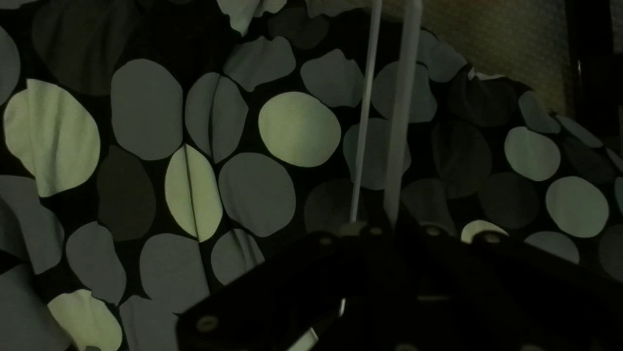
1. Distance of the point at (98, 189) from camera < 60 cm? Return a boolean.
True
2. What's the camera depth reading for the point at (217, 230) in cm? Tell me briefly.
The depth is 36.6 cm.
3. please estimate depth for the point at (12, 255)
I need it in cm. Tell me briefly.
The camera is 39.7 cm from the point at (12, 255).
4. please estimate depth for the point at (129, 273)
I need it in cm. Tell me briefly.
Depth: 38.9 cm.
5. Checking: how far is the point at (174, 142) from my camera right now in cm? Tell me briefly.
It's roughly 35.1 cm from the lens.
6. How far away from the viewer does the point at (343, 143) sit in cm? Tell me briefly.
Approximately 36.9 cm.
